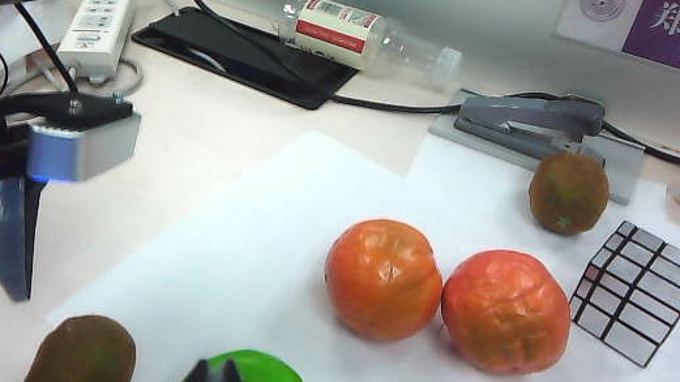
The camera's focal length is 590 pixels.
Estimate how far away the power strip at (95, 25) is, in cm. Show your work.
Actual span: about 6.5 cm
Endpoints: (72, 18), (128, 36)
Span in pixels = sqrt((128 - 72)^2 + (36 - 18)^2) = 59 px
Distance = focal length * actual span / span in pixels = 590 * 6.5 / 59 = 65.0 cm
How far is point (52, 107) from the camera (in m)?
0.246
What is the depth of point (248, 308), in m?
0.421
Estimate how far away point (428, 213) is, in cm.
49.9
